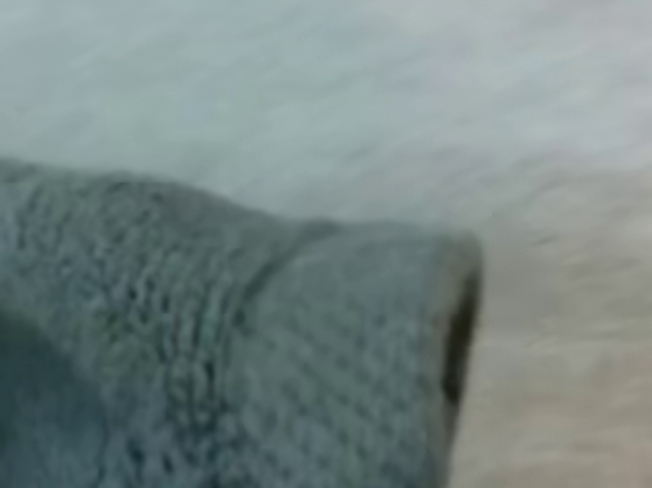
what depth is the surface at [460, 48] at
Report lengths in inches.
17 in
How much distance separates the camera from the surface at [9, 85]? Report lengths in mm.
503 mm
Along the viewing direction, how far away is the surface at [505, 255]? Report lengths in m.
0.40 m
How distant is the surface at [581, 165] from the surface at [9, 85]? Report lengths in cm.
23 cm
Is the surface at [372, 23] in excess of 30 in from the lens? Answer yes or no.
no
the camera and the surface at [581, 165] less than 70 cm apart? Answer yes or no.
yes
